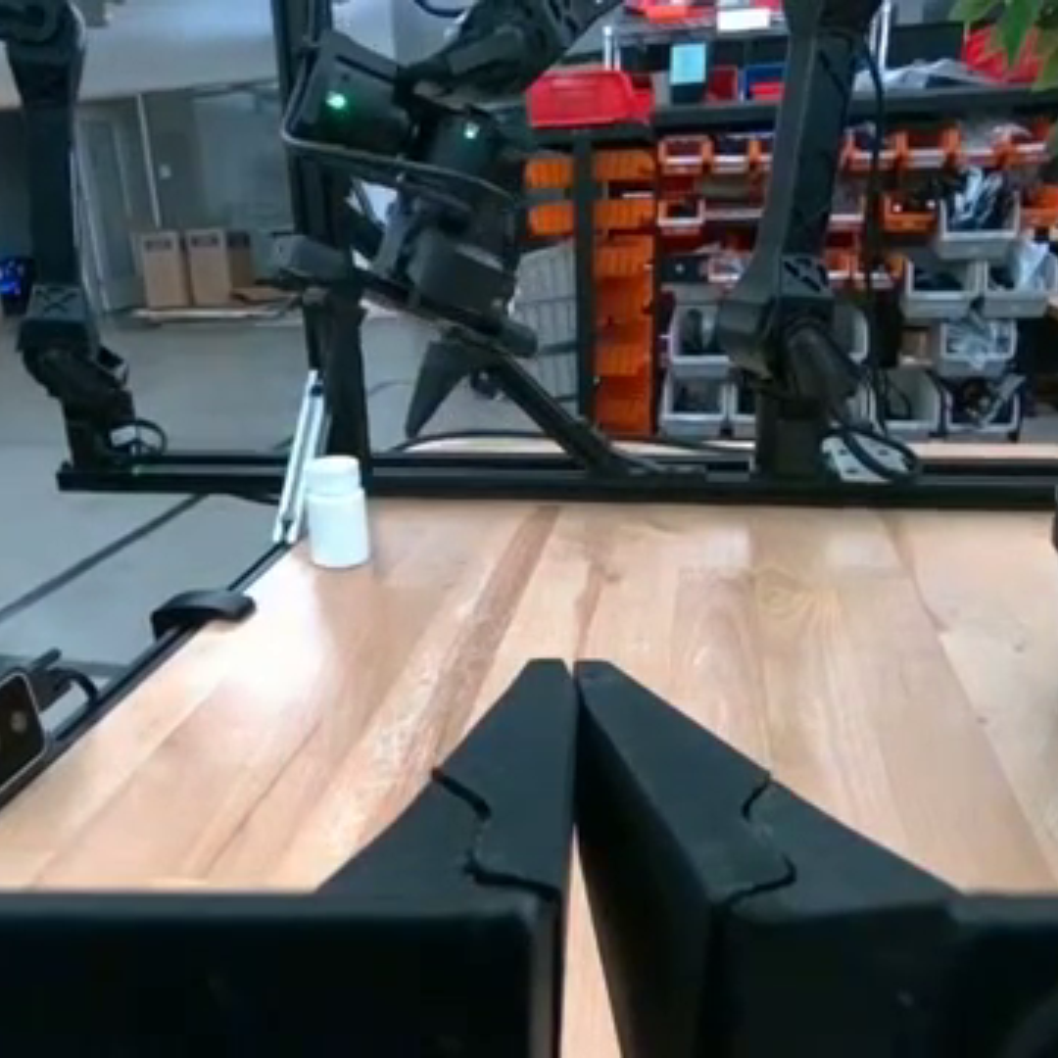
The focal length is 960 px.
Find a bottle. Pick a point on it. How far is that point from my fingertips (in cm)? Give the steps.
Where the fingertips would meet: at (563, 695), depth ~ 10.9 cm
Bottle: at (333, 480), depth ~ 62.5 cm
Ahead = object depth - fingertip depth = 62.5 - 10.9 = 51.6 cm
Right of the fingertips ~ -10.0 cm
Down from the fingertips ~ -5.3 cm
Straight-line distance = sqrt(ahead**2 + right**2 + down**2) = sqrt(51.6**2 + (-10.0)**2 + (-5.3)**2) = 52.8 cm
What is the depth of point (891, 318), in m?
2.131
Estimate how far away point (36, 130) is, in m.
0.716
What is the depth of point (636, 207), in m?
2.133
